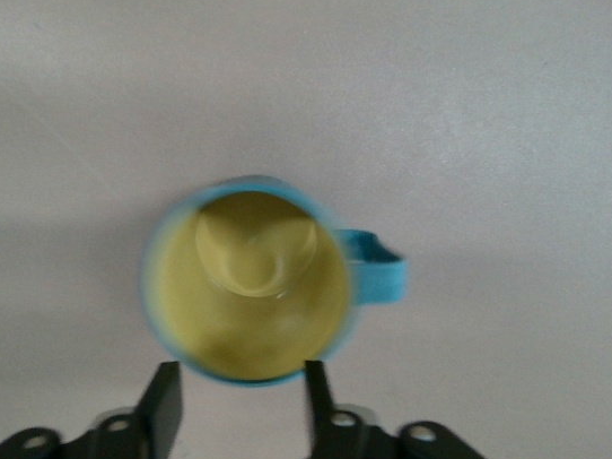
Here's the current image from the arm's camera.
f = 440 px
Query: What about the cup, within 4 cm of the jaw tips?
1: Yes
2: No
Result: 2
